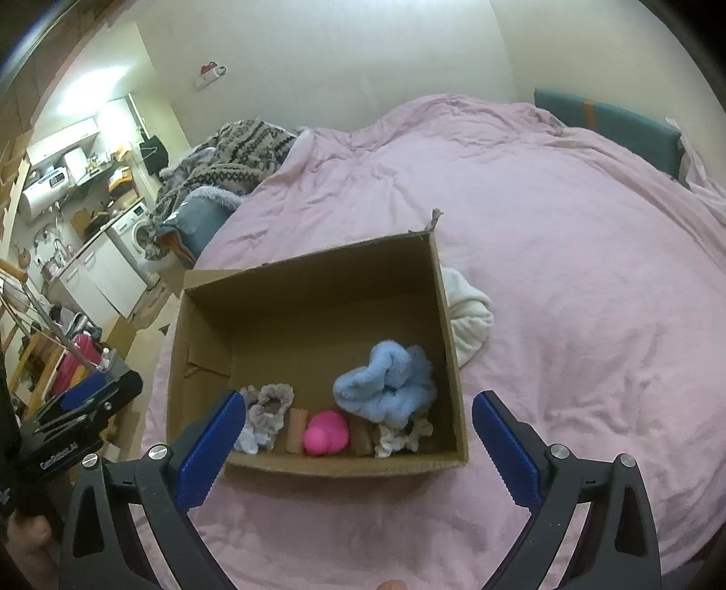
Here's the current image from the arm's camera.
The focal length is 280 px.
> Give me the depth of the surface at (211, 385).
Somewhere near 12.0 inches.
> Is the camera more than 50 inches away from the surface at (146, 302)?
Yes.
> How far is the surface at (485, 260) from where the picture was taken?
It's about 15.2 inches away.
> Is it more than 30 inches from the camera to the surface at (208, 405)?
No.
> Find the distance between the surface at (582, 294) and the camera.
11.1 inches or so.
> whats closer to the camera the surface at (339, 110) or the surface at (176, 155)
The surface at (339, 110) is nearer.
